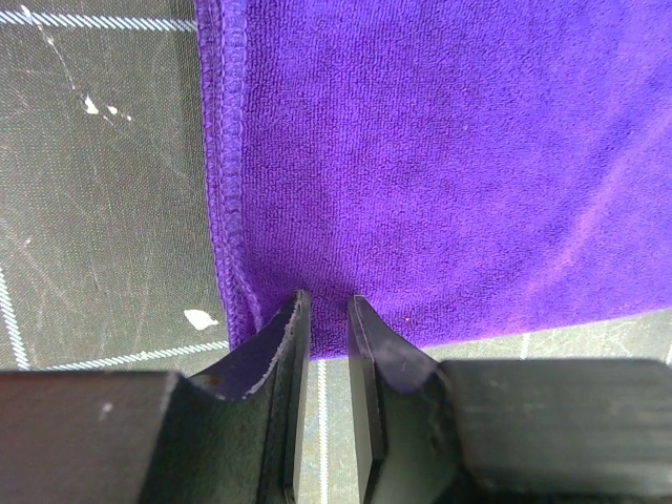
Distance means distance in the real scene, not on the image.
1. Straight-line distance, the point at <342, 293> to the point at <49, 296>? Reply in plain English.
The straight-line distance between the point at <342, 293> and the point at <49, 296> is 98mm.
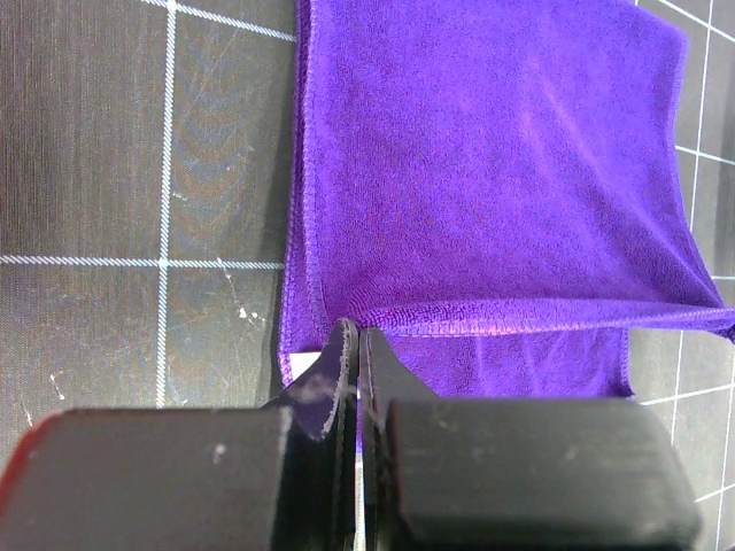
2. Straight-line distance, the point at <680, 418> to the point at <32, 285>? Reply in plain English.
The straight-line distance between the point at <680, 418> and the point at <32, 285> is 492mm.
